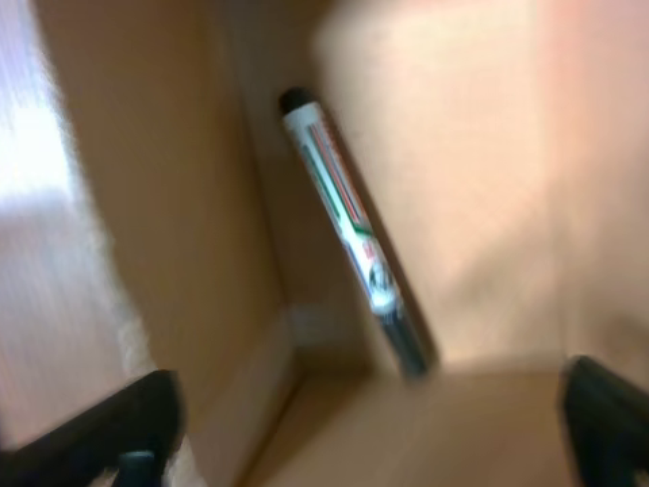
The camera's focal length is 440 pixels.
depth of pixel 102,87: 12.6 centimeters
which farther pixel 487,447 vs pixel 410,102: pixel 410,102
measured depth of pixel 200,31: 17.4 centimeters
